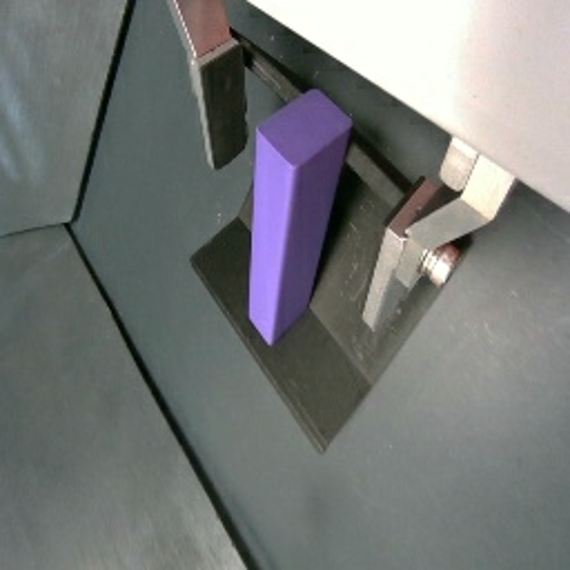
**Question:** closest to cam between the spot at pixel [154, 112] and the spot at pixel [263, 390]?
**Answer:** The spot at pixel [263, 390].

**Question:** How far does the spot at pixel [59, 103] lie from the point of view of this shot in mm?
**Answer:** 307 mm.

**Question:** What's the distance from my viewpoint to the spot at pixel [50, 468] in mm?
**Answer:** 282 mm.

